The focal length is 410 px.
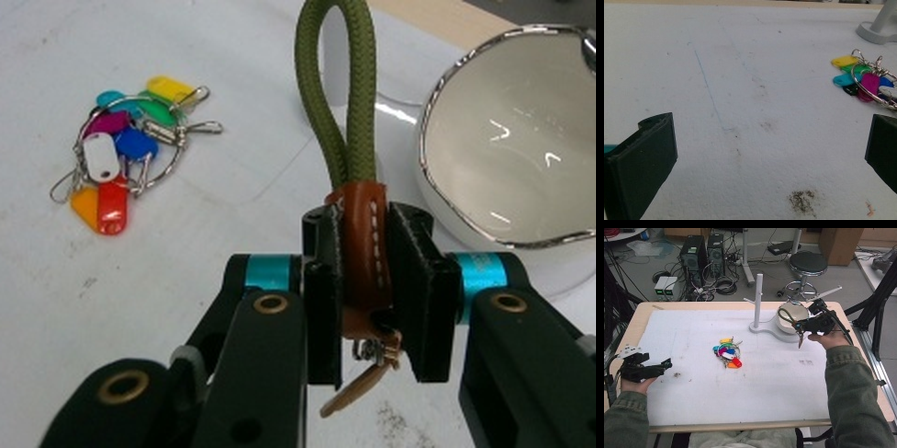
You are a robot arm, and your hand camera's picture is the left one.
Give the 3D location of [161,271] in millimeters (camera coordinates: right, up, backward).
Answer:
(-96, -34, -293)

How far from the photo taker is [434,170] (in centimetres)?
26.1

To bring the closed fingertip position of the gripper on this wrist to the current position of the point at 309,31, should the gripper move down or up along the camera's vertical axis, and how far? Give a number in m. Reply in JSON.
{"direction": "up", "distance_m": 0.070}

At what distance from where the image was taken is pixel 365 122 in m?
0.121

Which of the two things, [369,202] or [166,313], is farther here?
[166,313]

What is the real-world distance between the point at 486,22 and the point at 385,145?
0.200m

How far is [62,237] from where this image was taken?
0.311 m

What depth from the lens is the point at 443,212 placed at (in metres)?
0.226

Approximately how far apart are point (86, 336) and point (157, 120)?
17.3 centimetres

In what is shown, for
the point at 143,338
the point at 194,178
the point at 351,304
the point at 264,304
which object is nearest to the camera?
the point at 264,304

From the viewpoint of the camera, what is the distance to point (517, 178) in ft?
0.914

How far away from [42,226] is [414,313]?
0.318m

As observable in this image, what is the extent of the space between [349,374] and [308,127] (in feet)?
0.629

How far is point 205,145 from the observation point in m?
0.334

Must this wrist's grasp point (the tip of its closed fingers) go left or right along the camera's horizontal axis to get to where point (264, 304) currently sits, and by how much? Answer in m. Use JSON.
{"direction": "left", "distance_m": 0.021}

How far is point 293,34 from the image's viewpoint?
1.230 feet

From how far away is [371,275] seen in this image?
104 mm

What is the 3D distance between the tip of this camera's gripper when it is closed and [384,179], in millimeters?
191

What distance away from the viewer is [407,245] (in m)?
0.089

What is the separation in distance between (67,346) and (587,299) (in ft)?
1.150

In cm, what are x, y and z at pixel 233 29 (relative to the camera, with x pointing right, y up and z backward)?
(-6.0, 18.3, -38.3)

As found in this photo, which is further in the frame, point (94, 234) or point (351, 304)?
point (94, 234)

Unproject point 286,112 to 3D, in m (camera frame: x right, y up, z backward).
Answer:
(-0.009, 0.093, -0.340)

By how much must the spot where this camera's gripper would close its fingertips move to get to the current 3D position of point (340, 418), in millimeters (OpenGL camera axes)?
(10, -113, -135)

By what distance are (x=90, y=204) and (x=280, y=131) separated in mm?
156

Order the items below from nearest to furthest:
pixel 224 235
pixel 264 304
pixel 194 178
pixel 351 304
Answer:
pixel 264 304 < pixel 351 304 < pixel 224 235 < pixel 194 178

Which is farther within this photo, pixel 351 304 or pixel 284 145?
pixel 284 145
